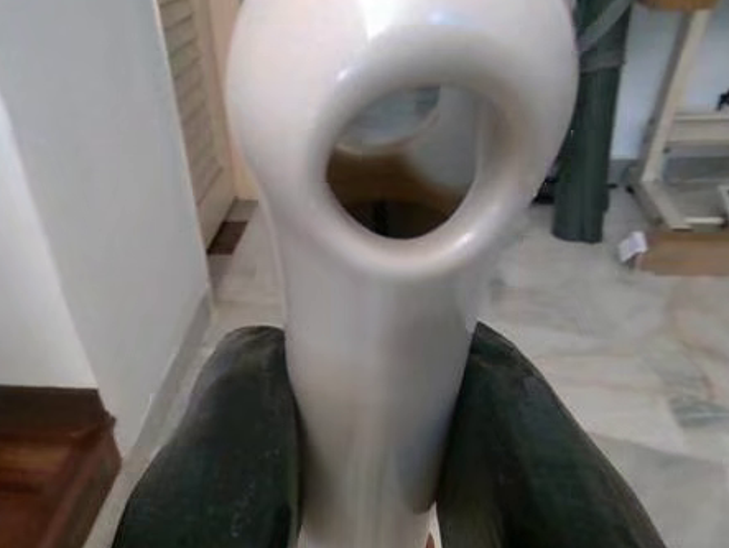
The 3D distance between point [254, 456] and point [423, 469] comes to 25 mm.
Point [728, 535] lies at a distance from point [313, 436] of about 1178 mm.
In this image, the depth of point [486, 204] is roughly 64 mm.
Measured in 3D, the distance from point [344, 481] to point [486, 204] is 38 mm.
